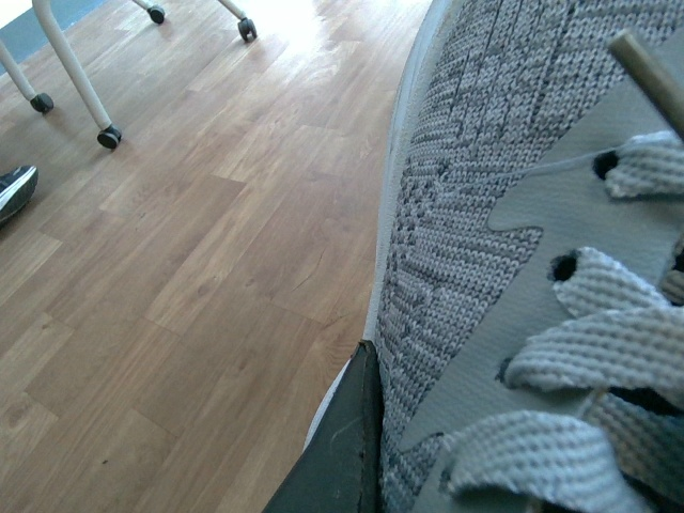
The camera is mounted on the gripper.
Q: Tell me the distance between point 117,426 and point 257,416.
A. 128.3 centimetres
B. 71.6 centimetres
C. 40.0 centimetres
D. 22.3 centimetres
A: D. 22.3 centimetres
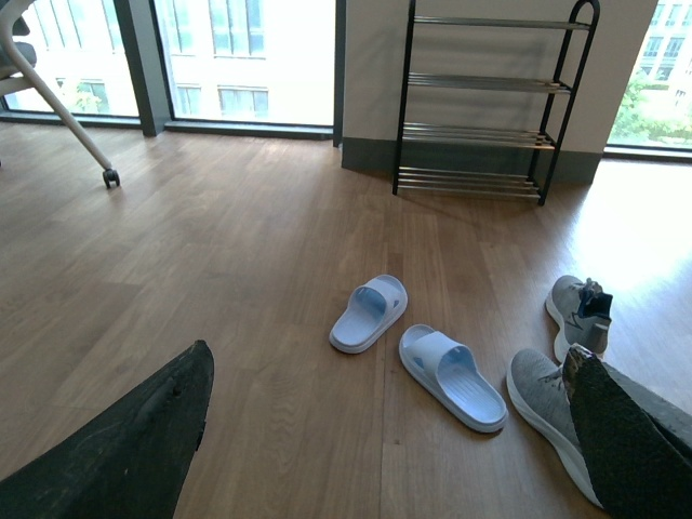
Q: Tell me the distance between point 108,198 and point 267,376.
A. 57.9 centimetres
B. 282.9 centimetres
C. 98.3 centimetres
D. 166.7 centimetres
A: C. 98.3 centimetres
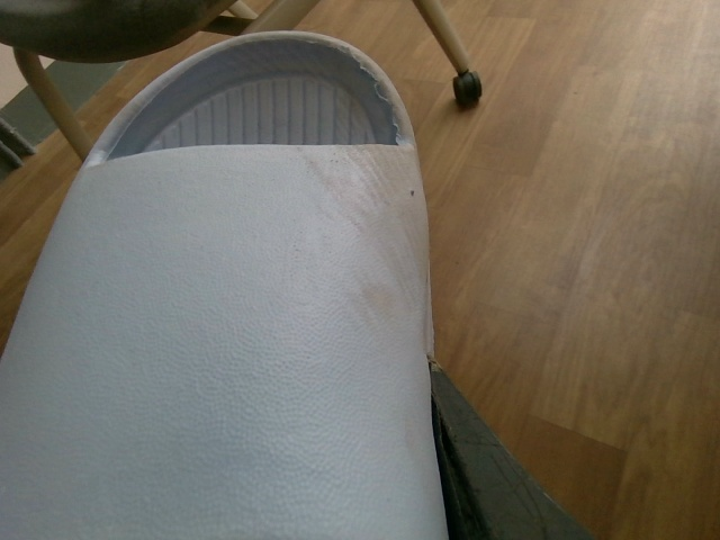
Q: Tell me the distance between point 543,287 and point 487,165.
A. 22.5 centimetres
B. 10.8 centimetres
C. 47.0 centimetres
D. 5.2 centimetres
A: A. 22.5 centimetres
